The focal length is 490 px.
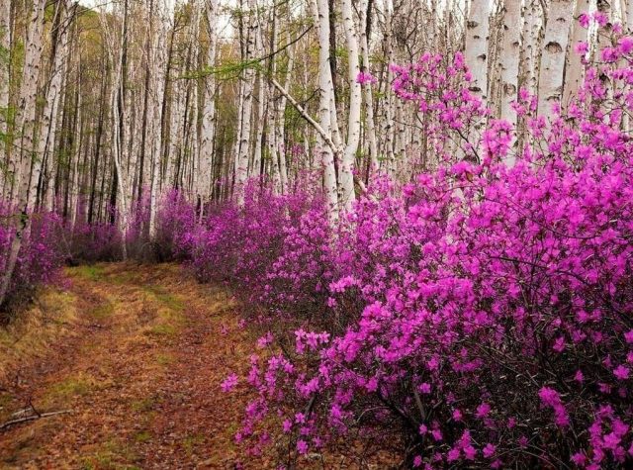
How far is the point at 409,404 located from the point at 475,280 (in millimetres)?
1218

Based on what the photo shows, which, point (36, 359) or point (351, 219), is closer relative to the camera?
point (351, 219)

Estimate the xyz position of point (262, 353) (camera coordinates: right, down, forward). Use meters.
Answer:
(-0.73, 1.60, 6.57)

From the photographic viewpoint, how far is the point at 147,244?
47.4 ft

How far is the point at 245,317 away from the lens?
26.8 feet

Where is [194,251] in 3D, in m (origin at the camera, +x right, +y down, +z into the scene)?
(-3.12, 0.43, 12.42)

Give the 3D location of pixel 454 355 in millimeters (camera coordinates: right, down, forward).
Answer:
(799, 699, 2816)

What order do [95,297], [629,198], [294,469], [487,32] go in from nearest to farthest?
[629,198] → [294,469] → [487,32] → [95,297]

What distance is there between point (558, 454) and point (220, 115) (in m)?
28.5

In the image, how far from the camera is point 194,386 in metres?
6.26

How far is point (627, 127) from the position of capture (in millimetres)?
10492

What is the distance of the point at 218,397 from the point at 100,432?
135 cm

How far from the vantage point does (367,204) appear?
496cm

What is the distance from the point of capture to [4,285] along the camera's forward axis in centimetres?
716

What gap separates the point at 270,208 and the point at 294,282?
13.8 ft

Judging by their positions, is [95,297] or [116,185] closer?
[95,297]

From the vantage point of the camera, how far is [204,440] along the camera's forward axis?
4867 millimetres

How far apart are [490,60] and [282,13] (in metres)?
9.59

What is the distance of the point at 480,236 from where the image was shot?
2.65 m

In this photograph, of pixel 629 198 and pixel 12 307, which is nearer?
pixel 629 198

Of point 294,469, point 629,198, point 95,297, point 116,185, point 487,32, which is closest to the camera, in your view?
point 629,198

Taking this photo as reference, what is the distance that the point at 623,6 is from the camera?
37.0 ft

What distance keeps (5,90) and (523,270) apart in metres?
12.3
